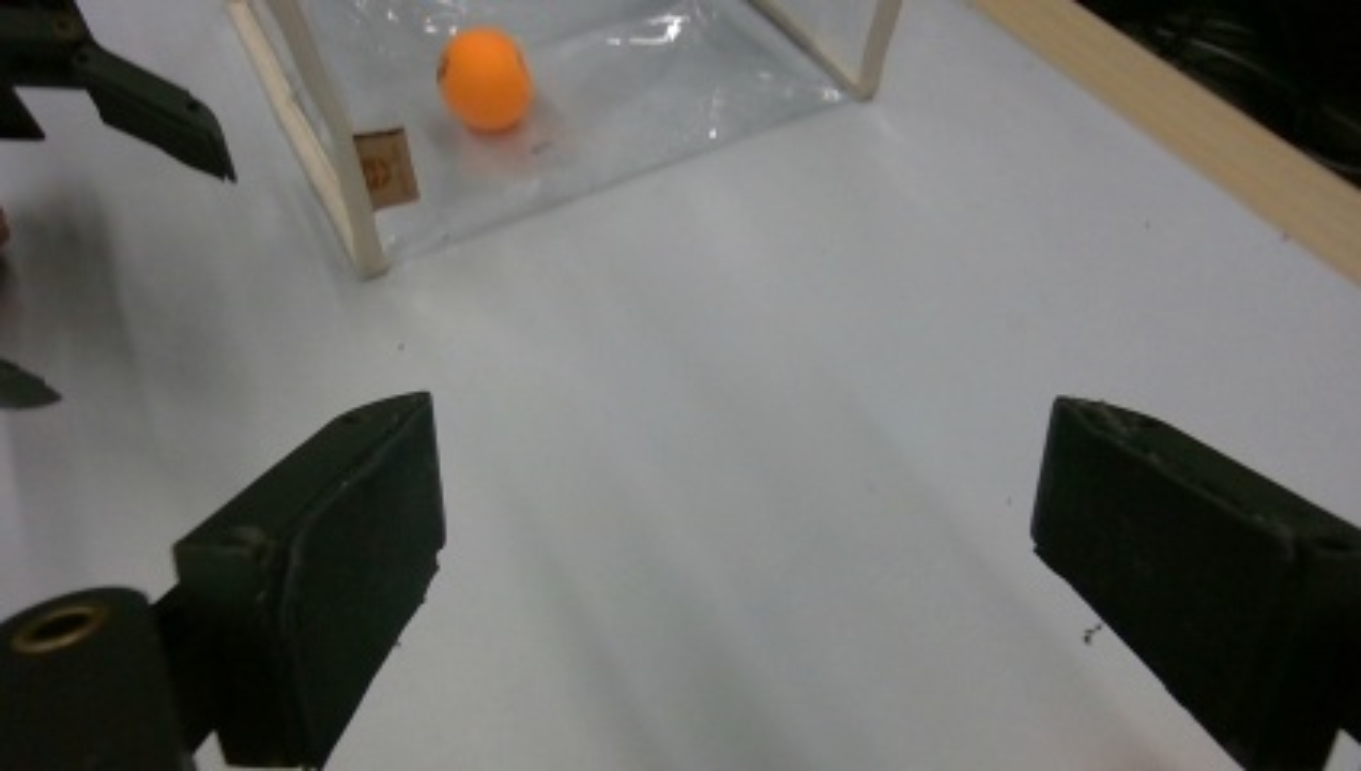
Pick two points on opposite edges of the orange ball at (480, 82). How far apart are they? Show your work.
Physical size ≈ 3.6 cm
Edge pixels: (448, 98), (523, 61)
Size in the image = √((523 − 448)² + (98 − 61)²) = 84 px
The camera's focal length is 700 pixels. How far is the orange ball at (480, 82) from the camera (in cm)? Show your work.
Distance from the camera = focal length × physical size / size in the image = 700 × 3.6 / 84 = 30.0 cm
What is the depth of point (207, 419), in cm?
23.2
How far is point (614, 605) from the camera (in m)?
0.207
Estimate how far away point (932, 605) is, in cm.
21.2
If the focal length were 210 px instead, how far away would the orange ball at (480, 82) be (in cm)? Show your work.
Distance from the camera = focal length × physical size / size in the image = 210 × 3.6 / 84 = 9.0 cm
